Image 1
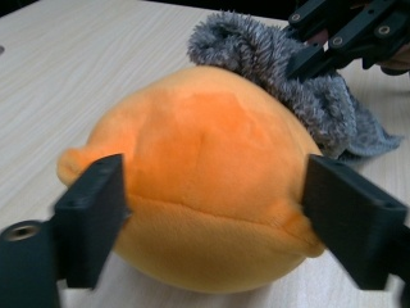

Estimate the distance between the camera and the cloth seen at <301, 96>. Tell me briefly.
It's about 161 mm away.
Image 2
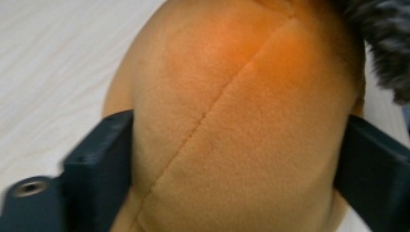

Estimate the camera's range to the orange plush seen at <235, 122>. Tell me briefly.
Close to 70 mm.
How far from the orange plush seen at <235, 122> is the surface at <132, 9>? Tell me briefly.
Somewhere around 325 mm.
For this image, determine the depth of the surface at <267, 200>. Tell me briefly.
Maybe 71 mm.
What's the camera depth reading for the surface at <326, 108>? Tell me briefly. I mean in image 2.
About 74 mm.
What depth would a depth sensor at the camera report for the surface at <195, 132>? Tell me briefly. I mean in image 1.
I'd say 88 mm.
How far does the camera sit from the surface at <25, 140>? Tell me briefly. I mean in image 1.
247 mm or so.
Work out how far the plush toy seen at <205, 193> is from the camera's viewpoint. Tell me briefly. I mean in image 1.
About 86 mm.
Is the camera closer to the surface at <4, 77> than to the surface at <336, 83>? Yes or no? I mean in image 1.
No.
